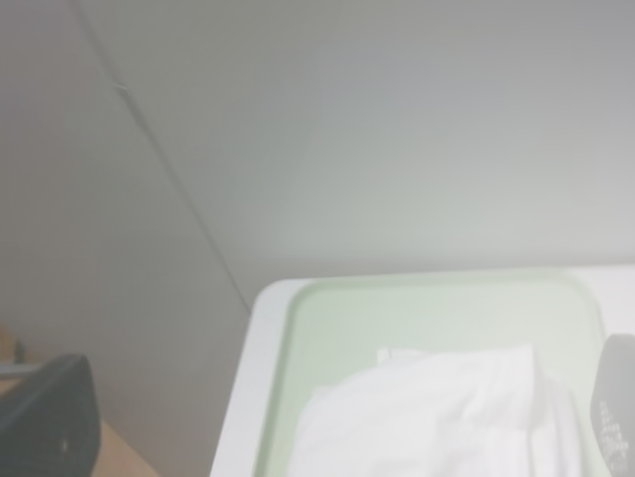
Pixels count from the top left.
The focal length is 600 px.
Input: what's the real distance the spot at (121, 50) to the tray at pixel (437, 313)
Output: Roughly 32.4 cm.
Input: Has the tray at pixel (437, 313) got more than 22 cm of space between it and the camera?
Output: Yes
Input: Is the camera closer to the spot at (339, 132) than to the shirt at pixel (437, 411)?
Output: No
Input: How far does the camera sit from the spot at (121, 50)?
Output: Maybe 44.1 cm.
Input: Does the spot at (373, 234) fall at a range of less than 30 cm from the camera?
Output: No
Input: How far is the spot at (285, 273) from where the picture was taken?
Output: 61.1 cm, roughly.
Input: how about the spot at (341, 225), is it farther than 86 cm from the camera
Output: No
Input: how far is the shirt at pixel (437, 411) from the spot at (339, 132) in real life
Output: 21.7 cm or so.
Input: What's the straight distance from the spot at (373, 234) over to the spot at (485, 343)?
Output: Somewhere around 13.7 cm.
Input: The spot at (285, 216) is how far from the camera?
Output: That's 55.1 cm.
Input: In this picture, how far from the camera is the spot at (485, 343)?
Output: 48.5 cm or so.
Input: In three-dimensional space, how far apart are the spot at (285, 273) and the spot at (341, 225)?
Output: Approximately 9.7 cm.
